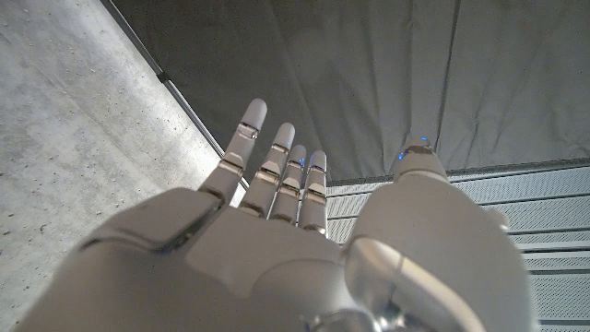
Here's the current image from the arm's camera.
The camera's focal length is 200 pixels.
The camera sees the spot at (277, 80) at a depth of 0.584 m.
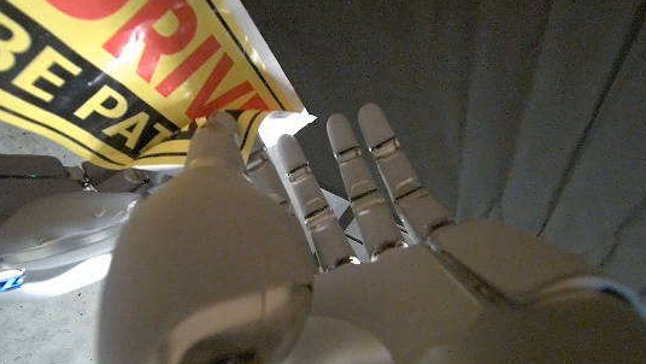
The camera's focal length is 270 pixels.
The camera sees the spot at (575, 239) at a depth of 0.534 m.
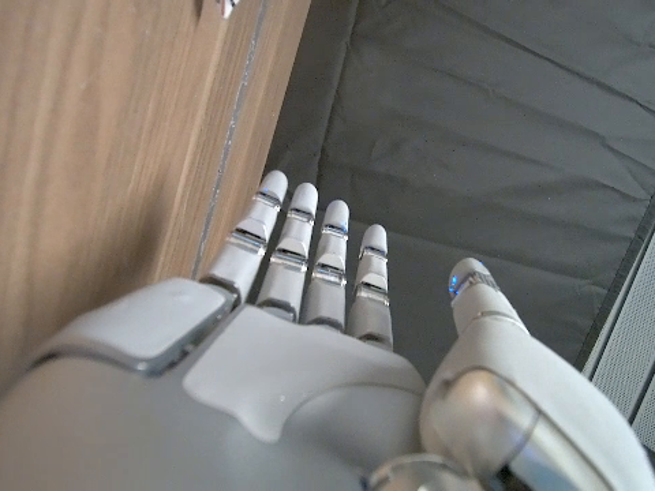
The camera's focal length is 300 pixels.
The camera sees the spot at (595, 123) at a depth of 0.595 m.
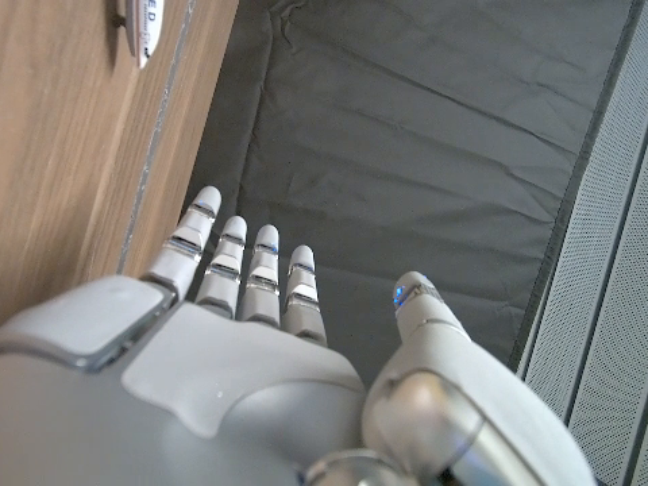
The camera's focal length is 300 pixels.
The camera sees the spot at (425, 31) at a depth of 0.645 m.
